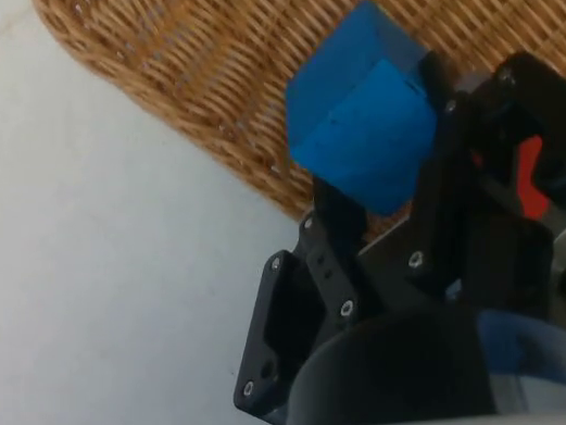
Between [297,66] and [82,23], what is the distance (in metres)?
0.098

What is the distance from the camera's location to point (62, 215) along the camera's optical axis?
0.391 metres

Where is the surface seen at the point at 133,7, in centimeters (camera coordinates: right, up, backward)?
(-6.4, 8.7, -28.5)

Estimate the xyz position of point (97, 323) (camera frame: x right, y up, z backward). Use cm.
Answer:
(-12.1, -7.2, -43.6)

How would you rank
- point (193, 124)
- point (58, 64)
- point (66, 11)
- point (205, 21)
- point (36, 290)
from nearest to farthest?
1. point (66, 11)
2. point (193, 124)
3. point (205, 21)
4. point (58, 64)
5. point (36, 290)

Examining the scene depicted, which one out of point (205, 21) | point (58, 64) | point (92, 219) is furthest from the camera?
point (92, 219)

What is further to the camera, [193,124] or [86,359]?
[86,359]

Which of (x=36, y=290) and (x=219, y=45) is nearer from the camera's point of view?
(x=219, y=45)

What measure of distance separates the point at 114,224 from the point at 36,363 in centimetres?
14.0

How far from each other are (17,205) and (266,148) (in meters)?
0.176

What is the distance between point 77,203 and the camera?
1.264 feet

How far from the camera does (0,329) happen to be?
0.449 m

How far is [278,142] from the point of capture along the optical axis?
30.1 cm

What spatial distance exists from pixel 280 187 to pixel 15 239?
0.197m

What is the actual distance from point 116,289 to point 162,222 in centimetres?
6.3

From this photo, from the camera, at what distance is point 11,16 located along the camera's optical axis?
12.96 inches

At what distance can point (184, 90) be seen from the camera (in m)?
0.288

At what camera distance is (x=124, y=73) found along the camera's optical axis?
273 mm

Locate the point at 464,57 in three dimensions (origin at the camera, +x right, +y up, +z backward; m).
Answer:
(0.083, 0.071, -0.301)

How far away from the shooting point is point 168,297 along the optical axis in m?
0.417

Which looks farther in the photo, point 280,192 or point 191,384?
point 191,384

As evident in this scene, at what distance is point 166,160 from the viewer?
0.363 m

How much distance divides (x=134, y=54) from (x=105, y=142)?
0.093 meters
